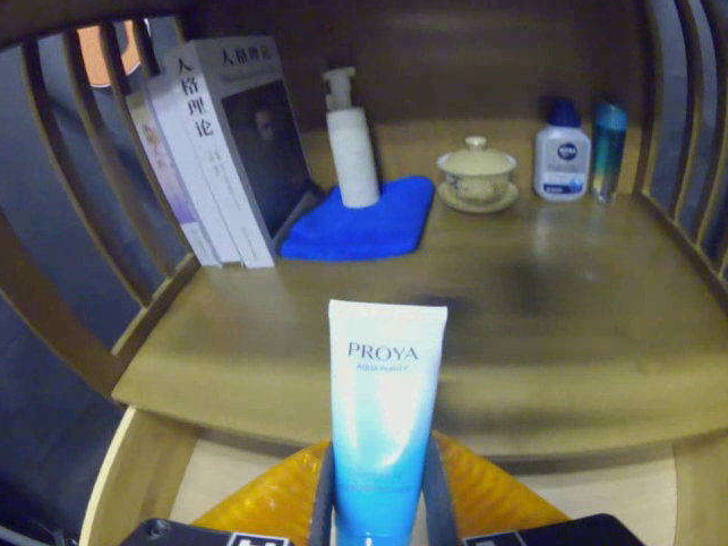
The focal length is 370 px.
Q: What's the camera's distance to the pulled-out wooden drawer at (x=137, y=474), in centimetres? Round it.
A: It's roughly 24 cm from the lens.
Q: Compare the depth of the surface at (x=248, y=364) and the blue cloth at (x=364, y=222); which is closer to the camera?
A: The surface at (x=248, y=364) is closer to the camera.
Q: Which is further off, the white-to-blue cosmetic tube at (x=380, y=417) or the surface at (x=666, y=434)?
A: the surface at (x=666, y=434)
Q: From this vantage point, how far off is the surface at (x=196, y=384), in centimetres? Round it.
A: Close to 27 cm.
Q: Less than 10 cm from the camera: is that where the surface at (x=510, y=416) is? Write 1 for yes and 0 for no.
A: 0
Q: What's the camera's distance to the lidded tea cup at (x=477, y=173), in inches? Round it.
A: It's about 14 in away.
